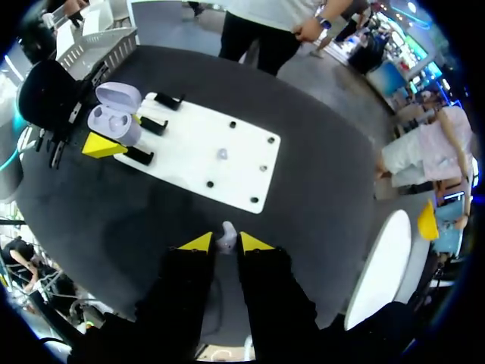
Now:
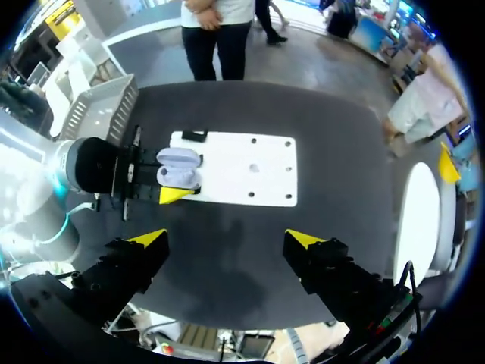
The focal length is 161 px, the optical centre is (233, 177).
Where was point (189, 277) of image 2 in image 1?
[119, 259]
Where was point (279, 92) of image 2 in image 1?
[279, 87]
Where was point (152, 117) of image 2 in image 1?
[137, 73]
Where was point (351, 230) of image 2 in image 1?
[316, 258]
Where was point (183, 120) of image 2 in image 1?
[167, 84]
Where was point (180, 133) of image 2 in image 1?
[155, 94]
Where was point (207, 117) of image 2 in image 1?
[191, 87]
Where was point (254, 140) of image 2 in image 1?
[233, 124]
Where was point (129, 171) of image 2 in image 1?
[75, 110]
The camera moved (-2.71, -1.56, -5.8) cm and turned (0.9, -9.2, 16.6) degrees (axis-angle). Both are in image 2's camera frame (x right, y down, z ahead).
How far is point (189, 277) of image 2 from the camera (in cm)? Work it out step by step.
Match in image 1: (119, 259)
Lens distortion: too large to triangulate
Estimated depth ≈ 29.8 cm
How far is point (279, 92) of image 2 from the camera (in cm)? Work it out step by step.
Match in image 1: (279, 87)
Lens distortion: too large to triangulate
Estimated depth ≈ 39.2 cm
